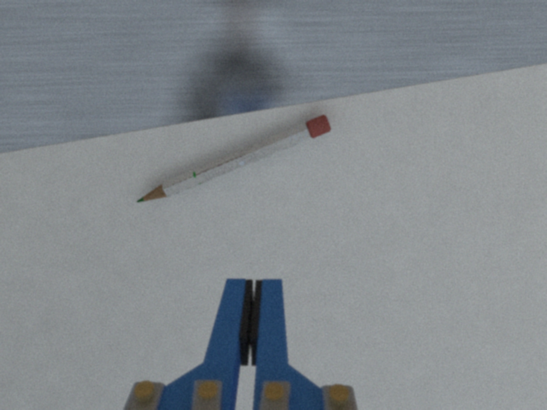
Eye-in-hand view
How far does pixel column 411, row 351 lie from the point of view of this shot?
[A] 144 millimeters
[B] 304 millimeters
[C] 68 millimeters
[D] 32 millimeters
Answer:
B
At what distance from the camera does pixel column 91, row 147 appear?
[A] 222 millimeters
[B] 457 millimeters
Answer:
A
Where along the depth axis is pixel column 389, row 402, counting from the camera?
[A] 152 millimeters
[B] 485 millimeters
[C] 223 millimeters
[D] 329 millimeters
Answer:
D
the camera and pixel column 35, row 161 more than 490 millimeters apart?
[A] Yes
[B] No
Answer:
B
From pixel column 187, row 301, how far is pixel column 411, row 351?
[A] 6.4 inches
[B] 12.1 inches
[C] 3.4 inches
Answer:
A
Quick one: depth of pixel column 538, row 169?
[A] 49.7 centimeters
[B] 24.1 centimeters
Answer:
B
